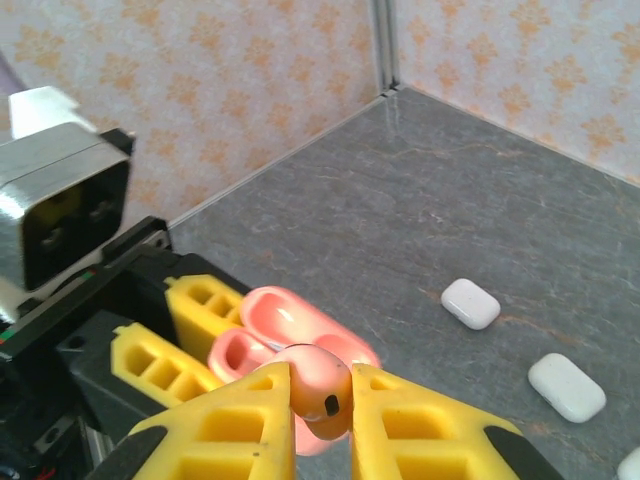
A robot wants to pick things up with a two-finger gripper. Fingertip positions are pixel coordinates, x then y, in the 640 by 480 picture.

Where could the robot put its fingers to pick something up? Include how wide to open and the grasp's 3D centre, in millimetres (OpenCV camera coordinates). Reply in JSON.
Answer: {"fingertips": [[449, 324], [488, 291]], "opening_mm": 63, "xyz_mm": [165, 81, 443]}

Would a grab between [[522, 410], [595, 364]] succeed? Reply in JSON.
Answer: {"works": true}

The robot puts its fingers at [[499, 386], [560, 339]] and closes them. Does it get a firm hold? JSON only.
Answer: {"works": false, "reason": "slips"}

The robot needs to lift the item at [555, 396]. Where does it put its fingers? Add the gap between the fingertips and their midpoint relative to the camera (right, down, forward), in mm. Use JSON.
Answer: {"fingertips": [[537, 409], [587, 371]], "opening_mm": 64, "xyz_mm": [228, 146, 369]}

